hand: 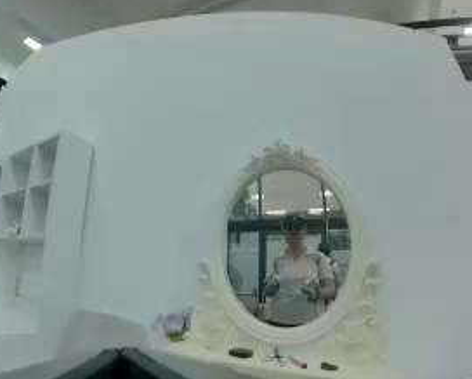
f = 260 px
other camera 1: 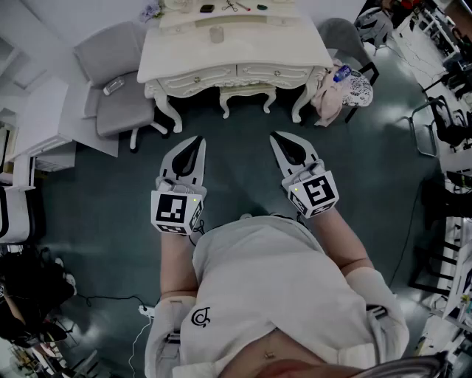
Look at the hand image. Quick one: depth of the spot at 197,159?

~1.20 m

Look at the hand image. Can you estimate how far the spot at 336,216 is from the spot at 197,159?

~0.61 m

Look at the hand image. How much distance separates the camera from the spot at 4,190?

~1.33 m

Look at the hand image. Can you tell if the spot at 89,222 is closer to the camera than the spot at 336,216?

no

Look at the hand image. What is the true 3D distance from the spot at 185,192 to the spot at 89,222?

~0.62 m

